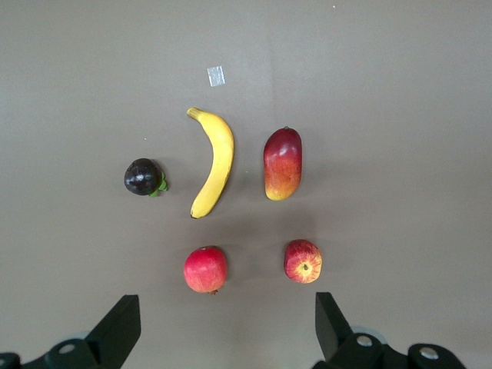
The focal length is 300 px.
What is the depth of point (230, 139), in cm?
49.0
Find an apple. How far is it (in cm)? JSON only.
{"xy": [303, 259], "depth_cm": 50.0}
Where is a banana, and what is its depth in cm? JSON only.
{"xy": [219, 134], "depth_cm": 48.4}
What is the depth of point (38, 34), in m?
0.482
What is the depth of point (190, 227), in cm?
55.6
